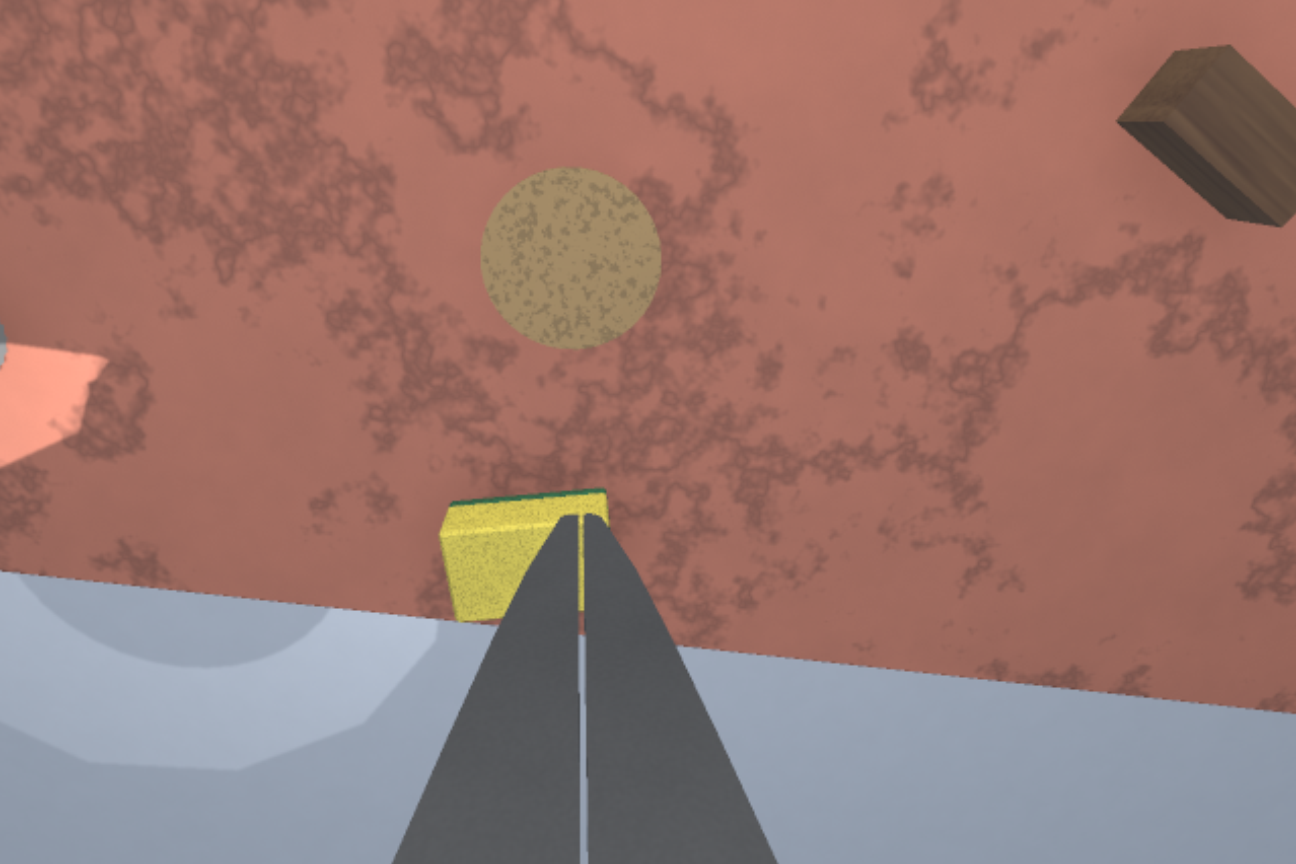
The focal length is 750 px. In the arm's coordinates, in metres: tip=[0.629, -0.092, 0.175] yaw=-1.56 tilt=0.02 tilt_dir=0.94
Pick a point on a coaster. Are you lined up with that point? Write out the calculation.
Coaster: at (570, 258)
Going straight down, the gripper lands at: (585, 261)
Gap right in the image ≈ -0.008 m
Gap up in the image ≈ 0.001 m
Image right, in the arm's axes = (cos(yaw), sin(yaw)) = (cos(-1.56), sin(-1.56)) = (0.011, -1.000)
Image up, in the arm's axes = (-sin(yaw), cos(yaw)) = (1.000, 0.011)
Move = gap right × image right + gap up × image up = -0.008 × (0.011, -1.000) + 0.001 × (1.000, 0.011) = (0.001, 0.008) m
Target = tip + move = (0.629, -0.092) + (0.001, 0.008) = (0.630, -0.084) m
Distance to move = √(0.001² + 0.008²) = 0.008 m
Lined up (within 0.02 m)? 0.008 < 0.02, so yes
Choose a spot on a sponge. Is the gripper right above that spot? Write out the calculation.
Sponge: at (506, 544)
Going straight down, the gripper lands at: (585, 261)
Gap right in the image ≈ -0.044 m
Gap up in the image ≈ -0.151 m
Image right, in the arm's axes = (cos(yaw), sin(yaw)) = (cos(-1.56), sin(-1.56)) = (0.011, -1.000)
Image up, in the arm's axes = (-sin(yaw), cos(yaw)) = (1.000, 0.011)
Move = gap right × image right + gap up × image up = -0.044 × (0.011, -1.000) + (-0.151) × (1.000, 0.011) = (-0.151, 0.042) m
Target = tip + move = (0.629, -0.092) + (-0.151, 0.042) = (0.478, -0.050) m
Distance to move = √((-0.151)² + 0.042²) = 0.157 m
Lined up (within 0.02 m)? 0.157 ≥ 0.02, so no
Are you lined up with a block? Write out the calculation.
Block: at (1232, 136)
Going straight down, the gripper lands at: (585, 261)
Gap right in the image ≈ 0.301 m
Gap up in the image ≈ 0.065 m
Image right, in the arm's axes = (cos(yaw), sin(yaw)) = (cos(-1.56), sin(-1.56)) = (0.011, -1.000)
Image up, in the arm's axes = (-sin(yaw), cos(yaw)) = (1.000, 0.011)
Move = gap right × image right + gap up × image up = 0.301 × (0.011, -1.000) + 0.065 × (1.000, 0.011) = (0.068, -0.300) m
Target = tip + move = (0.629, -0.092) + (0.068, -0.300) = (0.697, -0.392) m
Distance to move = √(0.068² + (-0.300)²) = 0.308 m
Lined up (within 0.02 m)? 0.308 ≥ 0.02, so no
